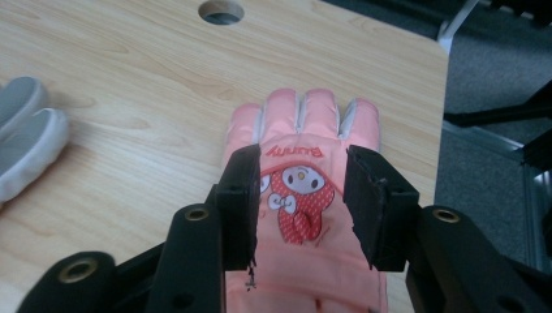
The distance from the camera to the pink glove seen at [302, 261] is 14cm.
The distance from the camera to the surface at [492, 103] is 119cm.
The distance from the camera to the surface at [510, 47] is 143cm.
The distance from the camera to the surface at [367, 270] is 13cm.
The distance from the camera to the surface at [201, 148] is 22cm.
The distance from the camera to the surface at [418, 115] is 26cm.
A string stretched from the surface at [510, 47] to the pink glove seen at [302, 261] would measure 185cm.
